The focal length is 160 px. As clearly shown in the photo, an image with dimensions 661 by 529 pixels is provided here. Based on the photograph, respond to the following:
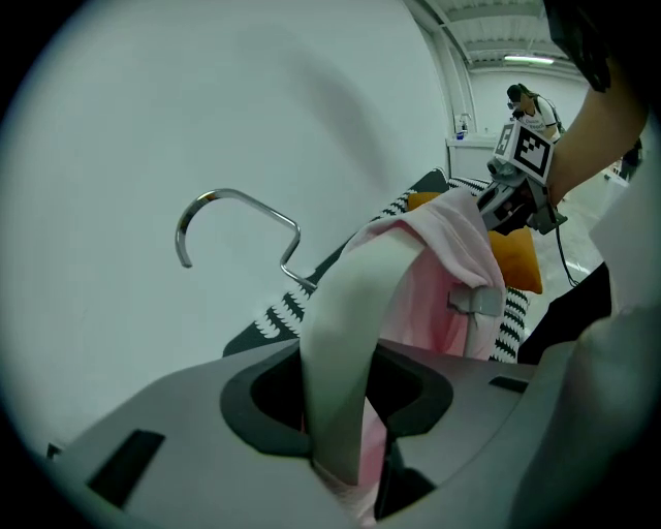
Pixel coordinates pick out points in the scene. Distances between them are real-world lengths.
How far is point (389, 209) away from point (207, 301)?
2.376ft

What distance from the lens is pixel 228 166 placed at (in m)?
0.29

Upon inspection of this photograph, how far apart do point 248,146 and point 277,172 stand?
3.90 inches

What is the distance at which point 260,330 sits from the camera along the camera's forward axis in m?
0.41

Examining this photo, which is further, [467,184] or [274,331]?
[467,184]

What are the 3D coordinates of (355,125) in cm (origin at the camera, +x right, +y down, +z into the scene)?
(8.8, -50.4, 45.0)

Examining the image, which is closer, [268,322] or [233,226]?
[233,226]

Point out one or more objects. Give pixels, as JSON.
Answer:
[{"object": "person", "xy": [533, 103]}, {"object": "hanger", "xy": [346, 309]}]

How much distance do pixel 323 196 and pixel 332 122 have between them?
256 millimetres

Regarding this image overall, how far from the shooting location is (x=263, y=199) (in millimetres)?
367

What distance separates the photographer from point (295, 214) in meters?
0.43

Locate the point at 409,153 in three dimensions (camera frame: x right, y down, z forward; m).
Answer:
(0.412, -0.587, 0.670)

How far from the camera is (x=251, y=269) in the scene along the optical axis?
39.3 centimetres

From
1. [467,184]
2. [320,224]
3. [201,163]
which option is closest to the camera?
[201,163]

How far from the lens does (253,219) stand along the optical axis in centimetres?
36.5

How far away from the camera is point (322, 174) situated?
1.441 ft

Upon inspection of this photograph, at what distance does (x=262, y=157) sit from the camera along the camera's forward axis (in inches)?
13.06

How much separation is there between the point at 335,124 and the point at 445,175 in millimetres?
962
